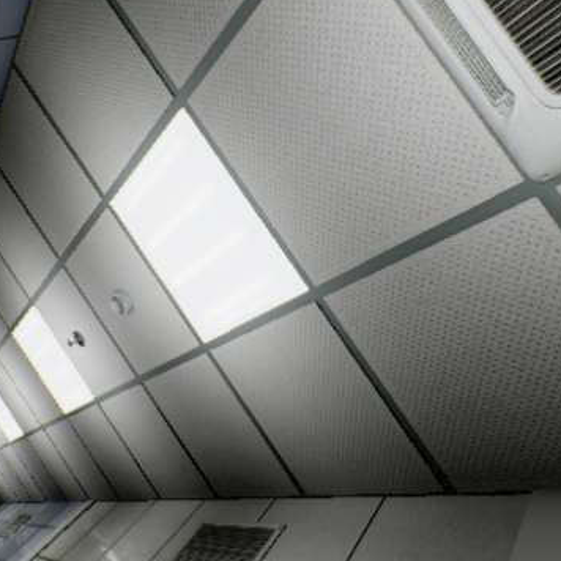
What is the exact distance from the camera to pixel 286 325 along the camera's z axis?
2.36 m

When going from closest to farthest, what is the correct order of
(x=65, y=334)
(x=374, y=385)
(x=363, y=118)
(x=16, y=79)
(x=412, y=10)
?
(x=412, y=10) < (x=363, y=118) < (x=374, y=385) < (x=16, y=79) < (x=65, y=334)

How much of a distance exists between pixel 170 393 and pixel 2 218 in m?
1.97

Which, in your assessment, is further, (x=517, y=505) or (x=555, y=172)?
(x=517, y=505)

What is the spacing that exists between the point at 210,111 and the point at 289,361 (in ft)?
4.00

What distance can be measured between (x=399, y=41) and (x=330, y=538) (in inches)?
86.4

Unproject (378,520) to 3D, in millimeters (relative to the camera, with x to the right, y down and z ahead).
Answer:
(430, 1034, 2422)

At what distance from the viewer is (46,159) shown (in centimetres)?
302

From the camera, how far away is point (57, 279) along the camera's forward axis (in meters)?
3.77

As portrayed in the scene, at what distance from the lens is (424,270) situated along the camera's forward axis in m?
1.75

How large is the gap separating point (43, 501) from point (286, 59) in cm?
818

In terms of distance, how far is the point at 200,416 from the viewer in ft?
10.9

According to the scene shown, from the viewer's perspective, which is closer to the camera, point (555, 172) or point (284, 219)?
point (555, 172)

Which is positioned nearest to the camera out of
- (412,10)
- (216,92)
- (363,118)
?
(412,10)

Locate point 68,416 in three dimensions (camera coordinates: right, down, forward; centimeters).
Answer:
(-211, 130, 519)

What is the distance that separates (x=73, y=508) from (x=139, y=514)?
2235 mm

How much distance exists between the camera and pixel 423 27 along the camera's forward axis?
1.30 m

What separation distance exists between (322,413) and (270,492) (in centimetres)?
98

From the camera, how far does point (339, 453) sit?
258 cm

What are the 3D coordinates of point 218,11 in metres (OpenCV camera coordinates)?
(-0.23, -0.98, 1.71)

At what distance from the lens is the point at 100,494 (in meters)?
5.66

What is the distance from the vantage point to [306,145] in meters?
1.78

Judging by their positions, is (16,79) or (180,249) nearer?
(180,249)
